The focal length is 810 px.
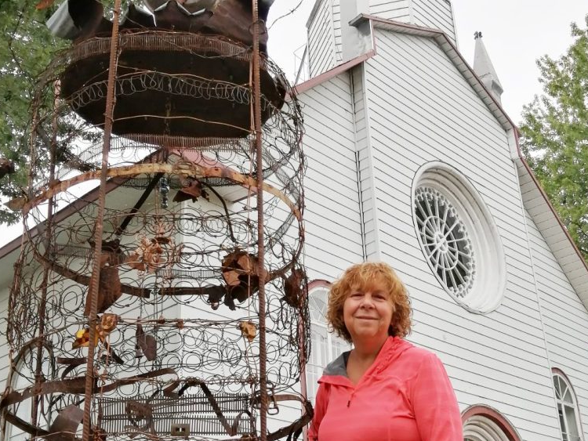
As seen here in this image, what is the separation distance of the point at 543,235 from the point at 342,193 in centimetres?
614

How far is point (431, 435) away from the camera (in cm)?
269

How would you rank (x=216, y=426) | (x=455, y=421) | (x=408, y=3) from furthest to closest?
1. (x=408, y=3)
2. (x=216, y=426)
3. (x=455, y=421)

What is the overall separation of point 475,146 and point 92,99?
881cm

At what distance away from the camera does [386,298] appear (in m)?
3.11

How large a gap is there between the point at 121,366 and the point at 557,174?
1601 cm

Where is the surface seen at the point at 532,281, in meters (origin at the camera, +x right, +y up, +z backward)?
(4.05, -1.04, -13.61)

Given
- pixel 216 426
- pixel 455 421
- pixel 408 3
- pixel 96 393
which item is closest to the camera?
pixel 455 421

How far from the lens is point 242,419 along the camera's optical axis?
478cm

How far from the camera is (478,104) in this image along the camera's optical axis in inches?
565

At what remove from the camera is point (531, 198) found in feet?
49.3

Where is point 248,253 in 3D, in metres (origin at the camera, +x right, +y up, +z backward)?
(-0.28, -0.20, -5.05)

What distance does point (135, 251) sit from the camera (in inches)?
202

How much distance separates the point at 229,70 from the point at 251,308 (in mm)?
2700

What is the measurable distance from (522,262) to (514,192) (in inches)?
55.1

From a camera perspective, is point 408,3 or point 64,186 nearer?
point 64,186

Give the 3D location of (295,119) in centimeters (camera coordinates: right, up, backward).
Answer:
(1, 68, -549)

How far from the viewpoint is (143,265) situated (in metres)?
5.04

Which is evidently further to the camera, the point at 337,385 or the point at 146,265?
the point at 146,265

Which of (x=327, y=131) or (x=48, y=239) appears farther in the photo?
(x=327, y=131)

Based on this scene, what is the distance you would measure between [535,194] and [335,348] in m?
7.07

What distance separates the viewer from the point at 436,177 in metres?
12.7

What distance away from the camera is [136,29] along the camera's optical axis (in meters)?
5.51
